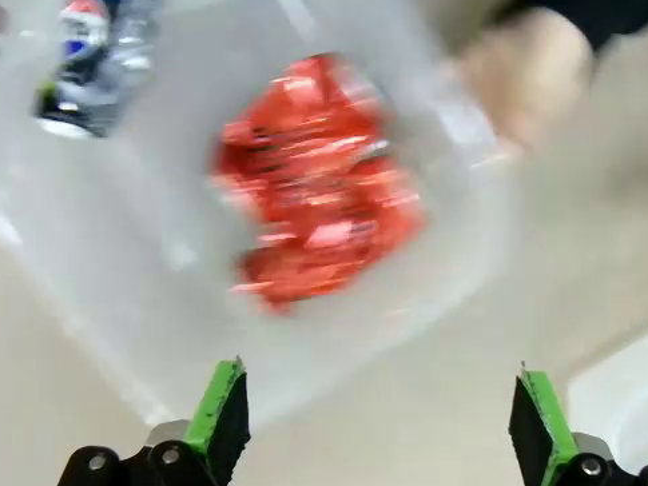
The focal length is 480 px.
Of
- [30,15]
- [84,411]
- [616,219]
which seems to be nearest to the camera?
[30,15]

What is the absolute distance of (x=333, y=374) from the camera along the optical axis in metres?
0.393

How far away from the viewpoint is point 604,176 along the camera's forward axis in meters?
0.411

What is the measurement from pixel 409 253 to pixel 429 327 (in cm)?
6.8

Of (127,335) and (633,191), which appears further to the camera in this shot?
(633,191)

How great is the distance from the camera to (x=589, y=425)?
0.432 metres

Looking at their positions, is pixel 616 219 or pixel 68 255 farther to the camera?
pixel 616 219

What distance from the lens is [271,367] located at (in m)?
0.385

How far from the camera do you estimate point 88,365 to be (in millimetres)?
362

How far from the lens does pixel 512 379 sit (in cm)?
42.0

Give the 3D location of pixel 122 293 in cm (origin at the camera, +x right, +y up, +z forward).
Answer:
(-16.0, -3.8, 36.0)

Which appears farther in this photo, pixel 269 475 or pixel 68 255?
pixel 269 475

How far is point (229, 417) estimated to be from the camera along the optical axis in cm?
12.0

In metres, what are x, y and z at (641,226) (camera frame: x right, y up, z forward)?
(0.326, 0.020, 0.425)

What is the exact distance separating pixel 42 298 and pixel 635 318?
569 mm

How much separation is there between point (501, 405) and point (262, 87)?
1.163 feet

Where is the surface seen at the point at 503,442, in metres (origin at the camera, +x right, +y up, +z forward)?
(0.176, -0.198, 0.429)

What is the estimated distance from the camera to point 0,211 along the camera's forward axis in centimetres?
33.5

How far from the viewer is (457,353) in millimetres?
407

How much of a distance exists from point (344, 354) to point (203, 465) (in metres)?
0.303

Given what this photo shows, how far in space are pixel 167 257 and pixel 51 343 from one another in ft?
0.424

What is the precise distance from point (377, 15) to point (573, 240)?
0.882ft

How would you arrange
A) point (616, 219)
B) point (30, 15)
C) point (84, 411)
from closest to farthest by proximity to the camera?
point (30, 15) < point (84, 411) < point (616, 219)
